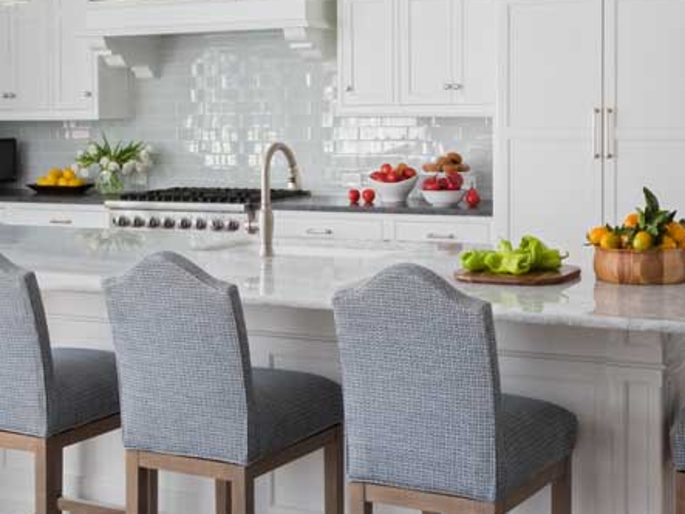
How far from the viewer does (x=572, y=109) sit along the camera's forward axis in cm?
548

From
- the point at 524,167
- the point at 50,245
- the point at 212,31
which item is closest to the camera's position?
the point at 50,245

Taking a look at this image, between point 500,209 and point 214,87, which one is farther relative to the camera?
point 214,87

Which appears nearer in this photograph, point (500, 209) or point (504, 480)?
point (504, 480)

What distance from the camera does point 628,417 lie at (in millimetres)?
3309

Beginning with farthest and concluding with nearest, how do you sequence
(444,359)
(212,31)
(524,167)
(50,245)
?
1. (212,31)
2. (524,167)
3. (50,245)
4. (444,359)

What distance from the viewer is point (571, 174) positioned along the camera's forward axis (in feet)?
18.1

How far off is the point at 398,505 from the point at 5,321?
3.80 ft

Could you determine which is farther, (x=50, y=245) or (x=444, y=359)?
(x=50, y=245)

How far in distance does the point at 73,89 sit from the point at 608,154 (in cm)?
319

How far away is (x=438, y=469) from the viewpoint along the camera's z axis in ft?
9.79

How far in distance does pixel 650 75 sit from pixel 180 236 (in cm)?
201

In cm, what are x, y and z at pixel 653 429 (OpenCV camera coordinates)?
(77, 42, 328)

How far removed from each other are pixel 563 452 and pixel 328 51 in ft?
13.0

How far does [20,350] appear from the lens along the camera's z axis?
351 centimetres

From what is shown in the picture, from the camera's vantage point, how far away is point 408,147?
22.2 feet

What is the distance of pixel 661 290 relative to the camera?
338cm

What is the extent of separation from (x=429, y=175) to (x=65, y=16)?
2277mm

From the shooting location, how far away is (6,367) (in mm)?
3541

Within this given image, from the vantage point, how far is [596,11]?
5381 mm

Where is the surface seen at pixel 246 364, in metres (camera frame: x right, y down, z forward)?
(-0.23, 0.25, 3.20)

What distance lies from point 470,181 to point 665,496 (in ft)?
11.1

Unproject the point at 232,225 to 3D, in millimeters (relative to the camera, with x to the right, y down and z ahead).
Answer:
(-528, -157, 6436)
